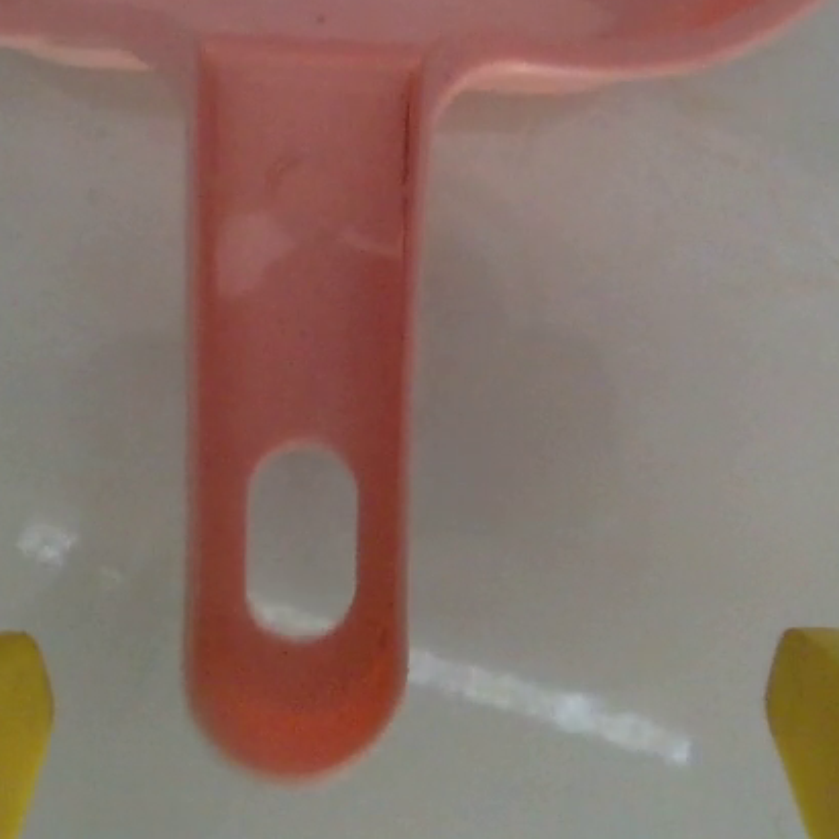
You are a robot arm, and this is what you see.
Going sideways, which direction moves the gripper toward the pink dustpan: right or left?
left
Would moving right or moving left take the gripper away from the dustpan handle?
right
